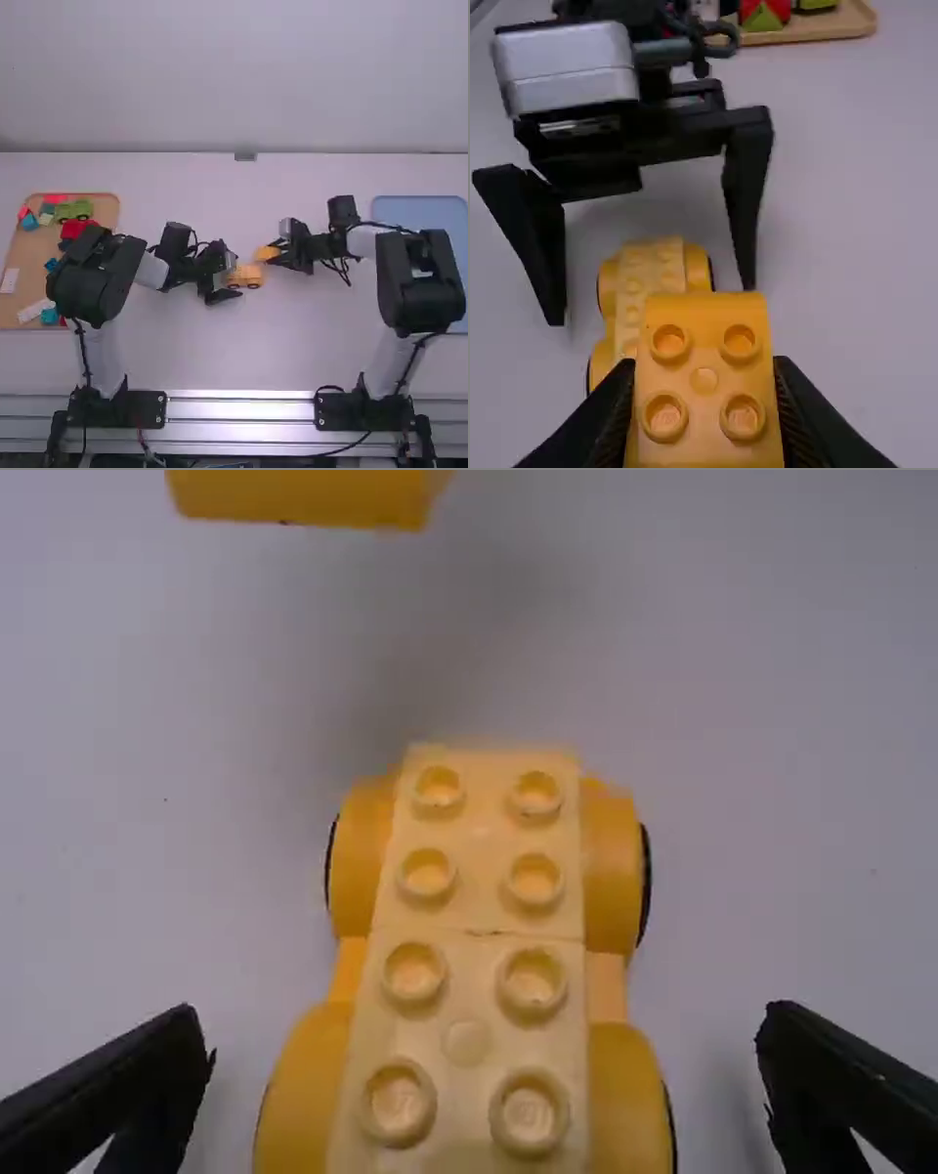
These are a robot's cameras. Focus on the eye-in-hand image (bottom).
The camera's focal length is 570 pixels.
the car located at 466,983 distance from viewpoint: 80 millimeters
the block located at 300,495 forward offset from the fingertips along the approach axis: 14 millimeters
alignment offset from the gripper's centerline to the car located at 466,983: left: 3 millimeters, then up: 18 millimeters
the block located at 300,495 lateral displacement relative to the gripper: left: 24 millimeters
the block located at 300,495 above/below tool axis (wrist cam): up: 79 millimeters
